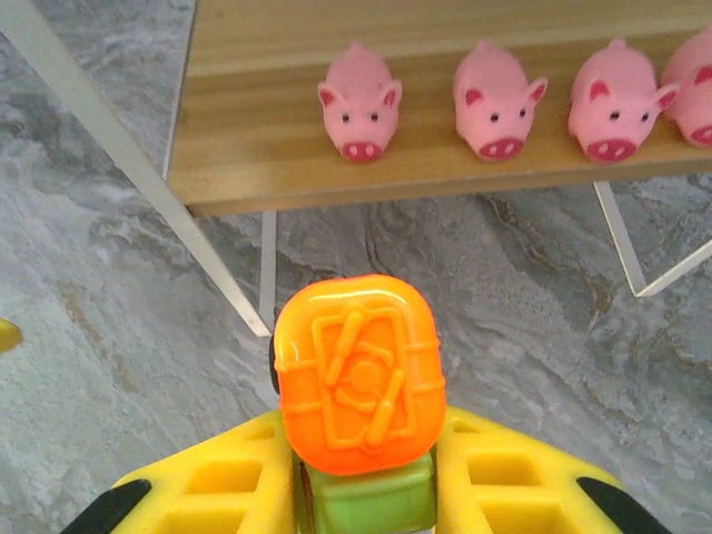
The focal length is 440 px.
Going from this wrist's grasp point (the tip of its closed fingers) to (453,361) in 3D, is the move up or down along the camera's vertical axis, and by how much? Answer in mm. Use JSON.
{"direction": "down", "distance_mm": 31}

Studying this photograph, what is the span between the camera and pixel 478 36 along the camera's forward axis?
0.720 ft

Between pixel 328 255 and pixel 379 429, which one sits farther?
pixel 328 255

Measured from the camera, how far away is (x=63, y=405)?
309 mm

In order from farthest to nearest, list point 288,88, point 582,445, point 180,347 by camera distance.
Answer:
point 180,347 > point 582,445 > point 288,88

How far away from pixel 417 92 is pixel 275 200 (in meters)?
0.09

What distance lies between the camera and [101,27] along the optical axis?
50.0 cm

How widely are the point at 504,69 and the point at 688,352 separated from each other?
0.842ft

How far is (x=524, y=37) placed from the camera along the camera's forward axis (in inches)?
8.55

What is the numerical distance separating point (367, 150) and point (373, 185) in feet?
0.05

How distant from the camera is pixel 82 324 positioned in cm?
33.6

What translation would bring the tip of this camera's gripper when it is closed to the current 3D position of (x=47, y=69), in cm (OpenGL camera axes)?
(-8.5, 8.9, -2.3)

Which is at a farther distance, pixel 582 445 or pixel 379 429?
pixel 582 445

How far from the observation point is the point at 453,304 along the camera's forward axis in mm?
328

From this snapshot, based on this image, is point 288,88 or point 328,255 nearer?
point 288,88

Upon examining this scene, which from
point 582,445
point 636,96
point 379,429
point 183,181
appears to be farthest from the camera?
point 582,445

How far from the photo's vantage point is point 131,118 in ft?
1.42

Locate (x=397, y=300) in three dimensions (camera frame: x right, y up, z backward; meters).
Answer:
(0.006, -0.005, -0.065)

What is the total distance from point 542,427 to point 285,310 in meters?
0.28

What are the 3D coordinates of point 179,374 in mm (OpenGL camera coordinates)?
(-129, -78, -315)

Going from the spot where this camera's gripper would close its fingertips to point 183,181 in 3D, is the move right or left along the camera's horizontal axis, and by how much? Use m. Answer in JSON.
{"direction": "left", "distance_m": 0.077}

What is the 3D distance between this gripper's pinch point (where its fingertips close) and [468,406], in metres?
0.22

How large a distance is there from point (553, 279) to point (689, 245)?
11.5 centimetres

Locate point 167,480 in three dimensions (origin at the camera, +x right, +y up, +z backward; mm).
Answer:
(-28, -32, -64)

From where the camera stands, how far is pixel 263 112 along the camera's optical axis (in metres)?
0.20

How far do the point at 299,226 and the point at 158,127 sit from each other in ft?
0.62

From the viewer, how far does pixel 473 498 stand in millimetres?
58
